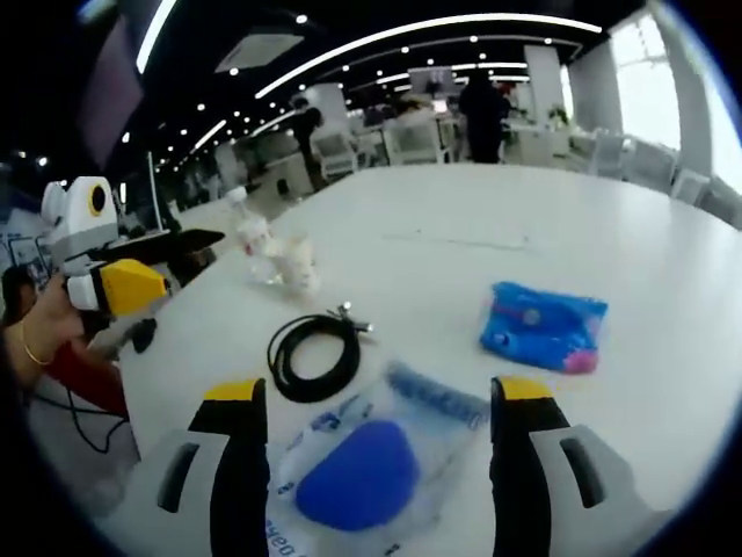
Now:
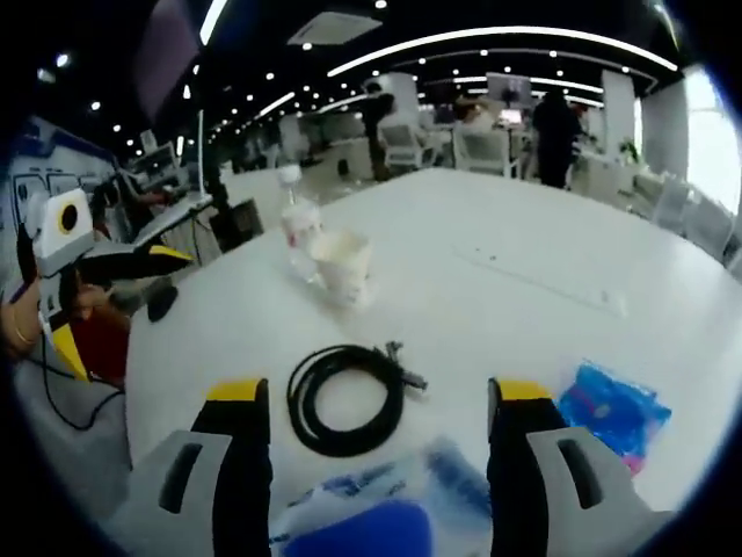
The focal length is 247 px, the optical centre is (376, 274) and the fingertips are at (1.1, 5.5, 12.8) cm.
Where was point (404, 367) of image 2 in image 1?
[354, 320]
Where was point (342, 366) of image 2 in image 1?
[307, 333]
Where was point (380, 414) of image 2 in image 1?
[342, 358]
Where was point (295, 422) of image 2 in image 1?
[278, 383]
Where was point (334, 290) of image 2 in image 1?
[289, 282]
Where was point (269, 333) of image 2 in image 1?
[244, 328]
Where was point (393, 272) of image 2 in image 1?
[336, 259]
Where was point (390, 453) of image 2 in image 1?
[357, 386]
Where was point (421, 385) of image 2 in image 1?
[369, 328]
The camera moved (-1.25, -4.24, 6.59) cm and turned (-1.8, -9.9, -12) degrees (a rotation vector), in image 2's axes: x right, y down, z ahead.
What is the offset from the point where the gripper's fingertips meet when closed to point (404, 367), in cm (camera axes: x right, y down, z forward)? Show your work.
In image 1: (354, 320)
Lens distortion: too large to triangulate
Depth ≈ 22.8 cm
Right of the camera ≈ 2.8 cm
Down from the camera ≈ 9.1 cm
From the fingertips = (right, down, depth) - fingertips = (2.8, 9.1, 22.8) - (1.1, 5.5, 12.8) = (1.7, 3.6, 10.0) cm
Between the fingers? no
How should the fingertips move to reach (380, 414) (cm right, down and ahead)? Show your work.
In image 1: (342, 358)
Lens distortion: too large to triangulate
Depth ≈ 17.9 cm
Right of the camera ≈ 0.4 cm
Down from the camera ≈ 11.5 cm
From the fingertips = (right, down, depth) - fingertips = (0.4, 11.5, 17.9) - (1.1, 5.5, 12.8) = (-0.7, 6.0, 5.1) cm
Between the fingers? no
